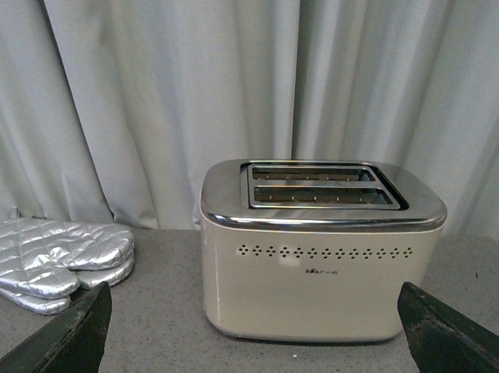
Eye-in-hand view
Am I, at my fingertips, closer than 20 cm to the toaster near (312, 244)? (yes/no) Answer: No
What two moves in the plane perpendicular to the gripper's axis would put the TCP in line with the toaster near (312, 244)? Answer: Right 8.0 cm, down 12.2 cm
